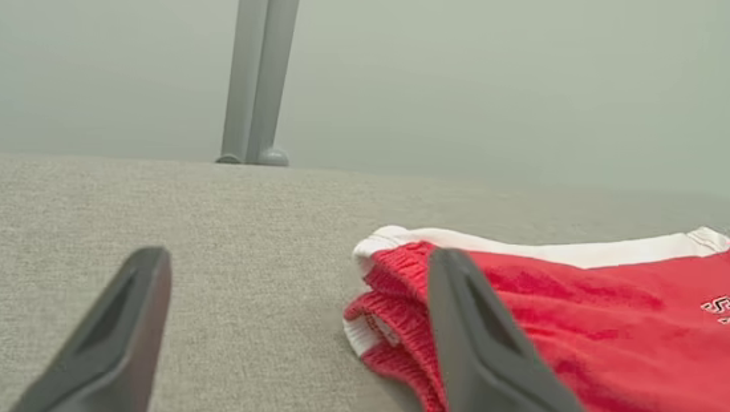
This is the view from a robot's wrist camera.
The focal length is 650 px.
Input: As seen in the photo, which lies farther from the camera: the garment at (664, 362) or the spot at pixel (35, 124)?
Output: the spot at pixel (35, 124)
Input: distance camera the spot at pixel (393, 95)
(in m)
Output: 0.838 m
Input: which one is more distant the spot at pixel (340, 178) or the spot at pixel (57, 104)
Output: the spot at pixel (57, 104)
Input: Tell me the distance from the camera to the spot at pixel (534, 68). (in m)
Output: 0.882 m
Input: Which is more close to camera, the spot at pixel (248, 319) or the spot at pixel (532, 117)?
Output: the spot at pixel (248, 319)
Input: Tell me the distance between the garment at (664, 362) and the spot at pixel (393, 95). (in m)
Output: 0.585 m
